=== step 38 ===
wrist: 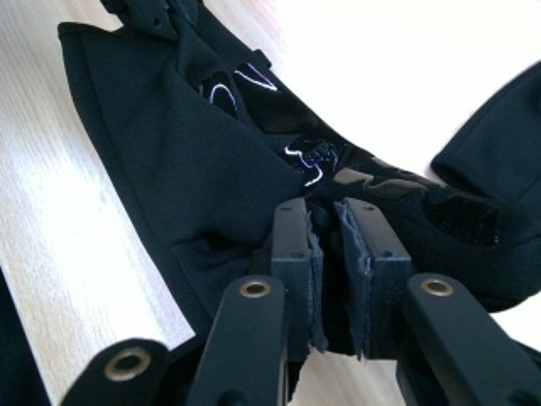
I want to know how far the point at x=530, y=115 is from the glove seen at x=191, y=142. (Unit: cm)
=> I get 17 cm.
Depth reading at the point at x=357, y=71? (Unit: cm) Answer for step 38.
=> Looks like 20 cm.
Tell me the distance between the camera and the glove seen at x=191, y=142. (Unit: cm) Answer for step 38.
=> 14 cm.
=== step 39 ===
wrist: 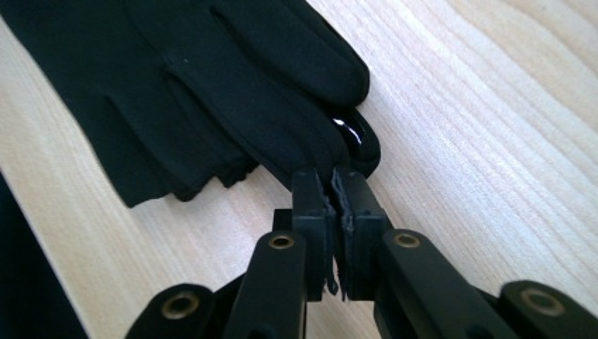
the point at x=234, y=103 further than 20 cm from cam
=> No
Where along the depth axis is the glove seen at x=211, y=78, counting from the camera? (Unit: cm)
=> The depth is 11 cm.
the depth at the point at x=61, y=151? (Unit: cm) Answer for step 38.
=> 19 cm from the camera.
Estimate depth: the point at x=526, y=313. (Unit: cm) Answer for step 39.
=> The point at x=526, y=313 sits about 5 cm away.
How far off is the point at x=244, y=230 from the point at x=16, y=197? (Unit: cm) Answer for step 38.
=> It's about 12 cm.
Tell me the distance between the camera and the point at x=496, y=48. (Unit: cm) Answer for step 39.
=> Roughly 13 cm from the viewpoint.
